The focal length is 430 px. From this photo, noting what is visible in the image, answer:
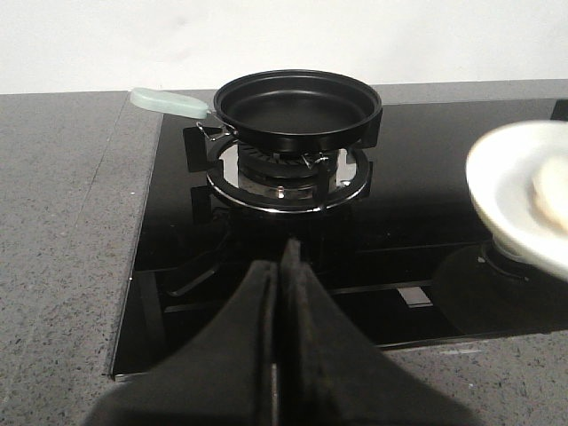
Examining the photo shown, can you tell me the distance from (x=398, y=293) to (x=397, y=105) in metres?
0.397

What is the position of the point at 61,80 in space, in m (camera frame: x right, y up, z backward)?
(-0.337, 0.171, -0.663)

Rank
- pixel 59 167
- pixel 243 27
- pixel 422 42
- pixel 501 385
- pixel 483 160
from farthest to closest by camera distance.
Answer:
pixel 422 42, pixel 243 27, pixel 59 167, pixel 483 160, pixel 501 385

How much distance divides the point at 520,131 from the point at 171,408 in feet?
1.238

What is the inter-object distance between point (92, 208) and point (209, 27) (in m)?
0.356

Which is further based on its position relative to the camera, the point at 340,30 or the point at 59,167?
the point at 340,30

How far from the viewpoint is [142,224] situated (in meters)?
0.400

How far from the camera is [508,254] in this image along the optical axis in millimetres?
364

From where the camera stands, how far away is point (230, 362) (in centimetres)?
6.8

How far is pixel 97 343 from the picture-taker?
29.4cm

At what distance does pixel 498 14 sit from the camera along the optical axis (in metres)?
0.709

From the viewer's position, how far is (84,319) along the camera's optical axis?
1.020ft

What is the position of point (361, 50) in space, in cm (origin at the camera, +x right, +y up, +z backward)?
(12.4, 23.2, -70.8)

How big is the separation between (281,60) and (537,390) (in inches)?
22.22

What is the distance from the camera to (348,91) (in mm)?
479

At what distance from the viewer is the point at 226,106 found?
45.3cm

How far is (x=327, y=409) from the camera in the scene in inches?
2.37

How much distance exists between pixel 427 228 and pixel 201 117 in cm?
22.8

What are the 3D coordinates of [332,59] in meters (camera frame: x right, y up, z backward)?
(0.077, 0.218, -0.708)

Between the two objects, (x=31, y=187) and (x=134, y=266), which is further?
(x=31, y=187)

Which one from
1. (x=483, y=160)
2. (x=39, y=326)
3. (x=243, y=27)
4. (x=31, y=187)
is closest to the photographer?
(x=39, y=326)

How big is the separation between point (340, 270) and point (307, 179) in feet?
0.368

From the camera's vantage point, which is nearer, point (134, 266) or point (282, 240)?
point (134, 266)
